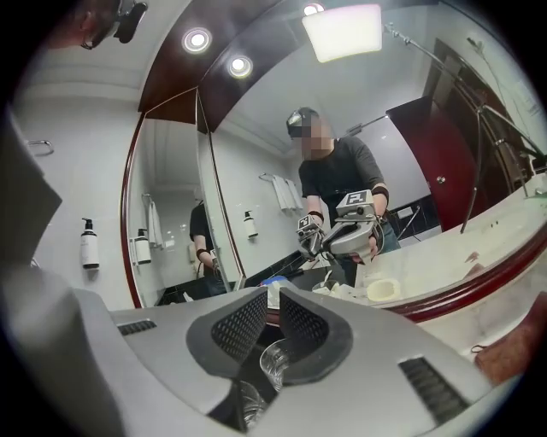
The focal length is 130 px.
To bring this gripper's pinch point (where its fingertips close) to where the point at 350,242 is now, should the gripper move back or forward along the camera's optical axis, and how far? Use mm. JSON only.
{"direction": "forward", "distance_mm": 115}

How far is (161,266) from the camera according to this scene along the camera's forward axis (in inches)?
45.41

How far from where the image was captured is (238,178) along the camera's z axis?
0.91m

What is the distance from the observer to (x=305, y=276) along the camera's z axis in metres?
0.71

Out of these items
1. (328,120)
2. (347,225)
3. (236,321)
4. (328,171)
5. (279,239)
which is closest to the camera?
(236,321)

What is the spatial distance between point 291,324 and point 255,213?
0.87 m

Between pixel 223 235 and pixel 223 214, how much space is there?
0.13 m

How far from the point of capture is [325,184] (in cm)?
68.6

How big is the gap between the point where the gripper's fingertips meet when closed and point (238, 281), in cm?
64.4

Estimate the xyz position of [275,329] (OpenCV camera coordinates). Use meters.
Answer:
(0.002, 0.217, 0.212)

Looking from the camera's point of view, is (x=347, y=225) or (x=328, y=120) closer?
(x=347, y=225)

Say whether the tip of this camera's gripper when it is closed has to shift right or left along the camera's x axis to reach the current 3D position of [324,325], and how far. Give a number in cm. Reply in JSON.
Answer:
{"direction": "right", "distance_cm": 3.3}

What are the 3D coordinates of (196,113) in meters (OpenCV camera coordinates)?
(-0.341, -0.469, 0.411)

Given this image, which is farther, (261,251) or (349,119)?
(349,119)

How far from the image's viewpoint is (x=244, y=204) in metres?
0.88

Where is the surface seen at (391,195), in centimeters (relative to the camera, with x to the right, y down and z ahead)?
(180.7, -39.5, 156.1)

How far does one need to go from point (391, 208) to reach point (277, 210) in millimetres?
1846

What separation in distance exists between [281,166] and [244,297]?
1686 millimetres

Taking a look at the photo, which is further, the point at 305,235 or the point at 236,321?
the point at 305,235

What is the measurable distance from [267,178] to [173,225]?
133.1 centimetres

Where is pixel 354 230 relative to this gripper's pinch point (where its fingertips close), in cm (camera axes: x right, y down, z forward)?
(18.8, -3.3, 15.9)

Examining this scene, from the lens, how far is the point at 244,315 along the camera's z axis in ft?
0.23

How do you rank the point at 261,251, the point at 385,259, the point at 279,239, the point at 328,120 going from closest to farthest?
1. the point at 385,259
2. the point at 261,251
3. the point at 279,239
4. the point at 328,120

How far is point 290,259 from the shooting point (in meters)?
1.08

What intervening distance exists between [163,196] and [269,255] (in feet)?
5.37

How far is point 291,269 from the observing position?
1042 mm

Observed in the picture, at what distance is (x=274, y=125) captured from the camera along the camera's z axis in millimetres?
1204
